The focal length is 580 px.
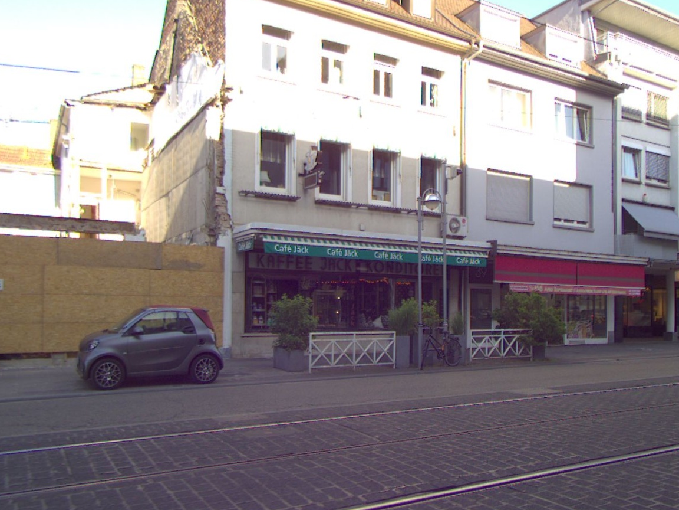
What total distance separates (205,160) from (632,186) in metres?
20.0

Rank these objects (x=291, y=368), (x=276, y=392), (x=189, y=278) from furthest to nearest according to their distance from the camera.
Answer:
(x=189, y=278), (x=291, y=368), (x=276, y=392)

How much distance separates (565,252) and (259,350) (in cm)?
1183

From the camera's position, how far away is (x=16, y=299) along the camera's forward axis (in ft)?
45.5

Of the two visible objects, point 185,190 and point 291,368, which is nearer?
point 291,368

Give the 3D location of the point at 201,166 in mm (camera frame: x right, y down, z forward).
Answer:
(-4009, -2457, 17079)

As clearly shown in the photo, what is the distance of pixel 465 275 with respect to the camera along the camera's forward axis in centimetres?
2091

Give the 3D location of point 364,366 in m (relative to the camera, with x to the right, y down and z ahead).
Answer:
(0.62, 2.62, 14.01)

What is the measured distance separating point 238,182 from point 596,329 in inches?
651

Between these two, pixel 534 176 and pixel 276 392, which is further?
pixel 534 176

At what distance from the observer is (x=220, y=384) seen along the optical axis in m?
11.3

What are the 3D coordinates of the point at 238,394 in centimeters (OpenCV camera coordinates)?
(-172, 228, 979)

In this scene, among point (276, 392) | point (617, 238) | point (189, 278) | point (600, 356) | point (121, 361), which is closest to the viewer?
point (276, 392)

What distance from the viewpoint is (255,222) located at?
601 inches

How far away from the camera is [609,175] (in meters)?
25.5

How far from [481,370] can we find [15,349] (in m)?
11.1

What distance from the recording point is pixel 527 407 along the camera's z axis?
304 inches

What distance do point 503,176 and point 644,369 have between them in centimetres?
1050

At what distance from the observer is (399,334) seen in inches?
587

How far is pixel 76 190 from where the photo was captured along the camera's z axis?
79.2 ft

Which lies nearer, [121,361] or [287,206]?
[121,361]

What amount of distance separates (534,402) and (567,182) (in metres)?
18.0

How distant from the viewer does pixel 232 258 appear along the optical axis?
16.6 metres
